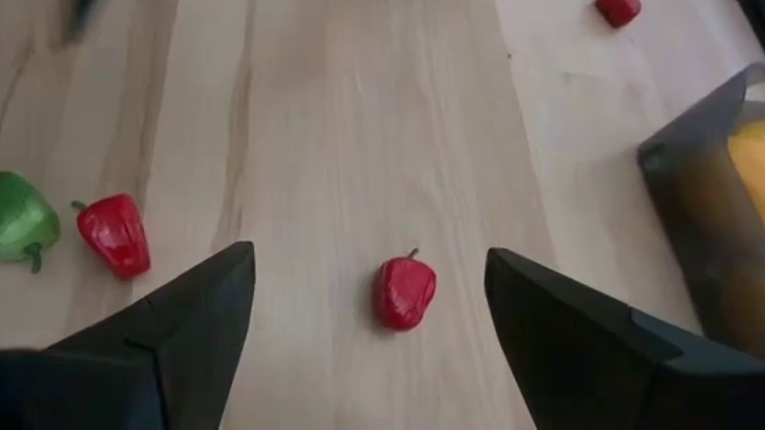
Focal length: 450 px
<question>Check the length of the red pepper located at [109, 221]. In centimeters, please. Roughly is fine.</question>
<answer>approximately 4 cm</answer>
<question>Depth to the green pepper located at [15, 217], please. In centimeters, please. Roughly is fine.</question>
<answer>approximately 18 cm</answer>
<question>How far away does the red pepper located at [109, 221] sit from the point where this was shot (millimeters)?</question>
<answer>approximately 190 mm</answer>
